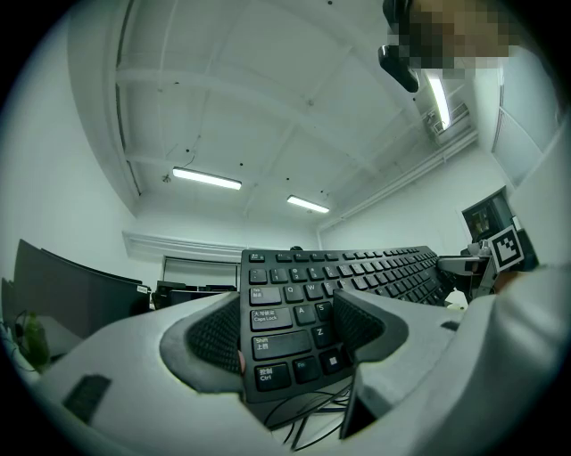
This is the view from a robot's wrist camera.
Measure how far point 376,188 and point 214,275 are from each other. Use m. Format: JSON
Answer: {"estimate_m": 4.72}
Give me the range from the camera to point 285,126. Use m. Format: JSON
Answer: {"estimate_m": 1.98}
distance from camera to point 214,275 in m? Format: JSON
Answer: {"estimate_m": 3.05}
does point 376,188 sit further than 1.8 m away from the lens
Format: JSON
Answer: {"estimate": true}
